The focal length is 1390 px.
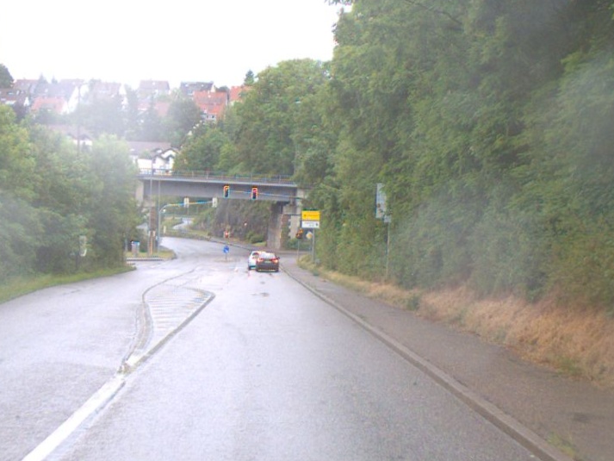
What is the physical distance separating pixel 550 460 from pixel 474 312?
20.1 meters

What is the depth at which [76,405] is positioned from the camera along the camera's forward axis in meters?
13.5

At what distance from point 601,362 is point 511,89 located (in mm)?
13376

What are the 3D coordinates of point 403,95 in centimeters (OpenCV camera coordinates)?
(311, -415, 4491)

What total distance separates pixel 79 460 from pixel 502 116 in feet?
70.2

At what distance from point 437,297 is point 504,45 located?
9.85 m

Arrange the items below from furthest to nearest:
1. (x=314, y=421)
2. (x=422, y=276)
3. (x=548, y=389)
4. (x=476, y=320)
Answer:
(x=422, y=276), (x=476, y=320), (x=548, y=389), (x=314, y=421)

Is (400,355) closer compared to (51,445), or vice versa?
(51,445)

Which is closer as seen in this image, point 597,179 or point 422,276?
point 597,179

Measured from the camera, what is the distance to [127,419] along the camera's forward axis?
1239 cm

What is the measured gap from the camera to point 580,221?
21760mm

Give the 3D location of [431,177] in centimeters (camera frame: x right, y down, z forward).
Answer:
(349, -144, 3917)

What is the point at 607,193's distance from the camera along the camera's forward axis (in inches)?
914

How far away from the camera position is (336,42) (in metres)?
51.3

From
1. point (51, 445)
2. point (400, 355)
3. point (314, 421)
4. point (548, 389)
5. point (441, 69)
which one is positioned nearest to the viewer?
point (51, 445)

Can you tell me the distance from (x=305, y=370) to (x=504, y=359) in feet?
11.0

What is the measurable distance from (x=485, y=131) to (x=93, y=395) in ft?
59.0

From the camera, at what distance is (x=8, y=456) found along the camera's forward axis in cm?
1024

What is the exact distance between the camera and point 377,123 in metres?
50.2

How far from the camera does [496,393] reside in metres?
14.6

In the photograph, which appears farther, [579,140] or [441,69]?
[441,69]

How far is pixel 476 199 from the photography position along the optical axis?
35.6m

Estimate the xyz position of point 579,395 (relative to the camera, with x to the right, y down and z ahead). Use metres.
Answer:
(2.98, 1.71, 15.21)
